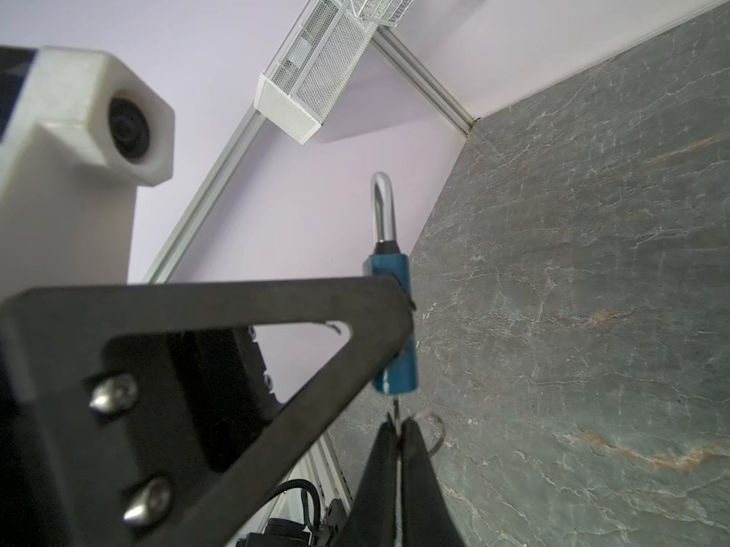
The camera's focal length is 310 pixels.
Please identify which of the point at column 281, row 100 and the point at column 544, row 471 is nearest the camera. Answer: point at column 544, row 471
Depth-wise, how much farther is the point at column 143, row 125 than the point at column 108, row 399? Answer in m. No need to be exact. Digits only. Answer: 0.05
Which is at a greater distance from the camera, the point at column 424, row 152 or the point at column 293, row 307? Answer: point at column 424, row 152
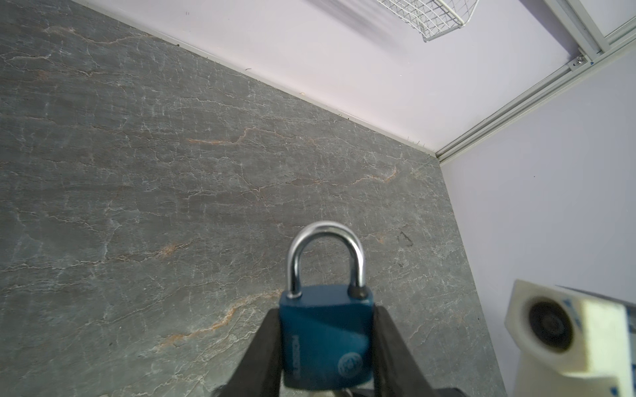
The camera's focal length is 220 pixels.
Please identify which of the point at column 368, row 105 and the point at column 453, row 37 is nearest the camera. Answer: point at column 453, row 37
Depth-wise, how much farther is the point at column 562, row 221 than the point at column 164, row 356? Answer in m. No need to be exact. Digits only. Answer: 0.25
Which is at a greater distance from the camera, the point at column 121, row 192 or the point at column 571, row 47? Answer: point at column 571, row 47
